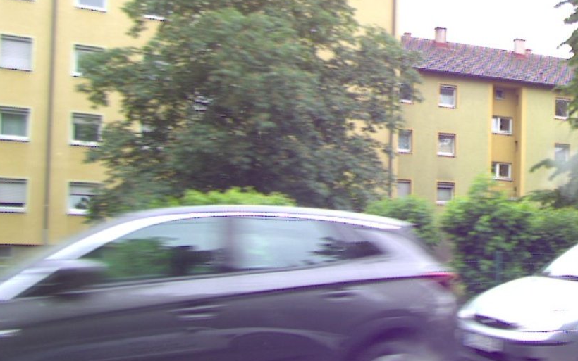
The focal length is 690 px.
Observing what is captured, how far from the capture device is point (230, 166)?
19968mm

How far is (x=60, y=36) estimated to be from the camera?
31.3 metres

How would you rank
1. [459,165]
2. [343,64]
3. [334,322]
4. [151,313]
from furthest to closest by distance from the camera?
[459,165] → [343,64] → [334,322] → [151,313]

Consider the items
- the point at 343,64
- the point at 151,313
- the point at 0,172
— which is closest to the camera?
the point at 151,313

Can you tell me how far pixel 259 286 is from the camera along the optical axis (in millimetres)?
4381

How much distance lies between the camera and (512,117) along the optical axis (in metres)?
41.3

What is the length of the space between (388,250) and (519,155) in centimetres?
3787

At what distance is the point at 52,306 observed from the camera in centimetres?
404

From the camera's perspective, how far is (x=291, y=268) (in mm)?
4550

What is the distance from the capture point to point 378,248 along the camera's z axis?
4.91 metres

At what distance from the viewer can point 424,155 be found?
1550 inches

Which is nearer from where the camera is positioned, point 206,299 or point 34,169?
point 206,299

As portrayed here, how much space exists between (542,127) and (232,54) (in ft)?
88.2

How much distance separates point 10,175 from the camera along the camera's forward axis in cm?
3073

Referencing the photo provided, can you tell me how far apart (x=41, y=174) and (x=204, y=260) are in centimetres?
2800

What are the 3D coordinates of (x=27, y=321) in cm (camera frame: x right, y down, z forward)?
(-133, 72, 396)

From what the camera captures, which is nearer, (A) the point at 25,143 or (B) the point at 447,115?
(A) the point at 25,143

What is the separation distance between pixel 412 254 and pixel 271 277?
41.2 inches

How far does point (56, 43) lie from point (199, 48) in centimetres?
1342

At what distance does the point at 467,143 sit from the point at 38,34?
73.3ft

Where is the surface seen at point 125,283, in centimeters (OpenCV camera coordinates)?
(-91, 58, 423)

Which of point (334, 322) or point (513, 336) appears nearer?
point (334, 322)

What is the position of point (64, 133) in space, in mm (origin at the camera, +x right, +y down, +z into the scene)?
(-8878, -1813, 31088)
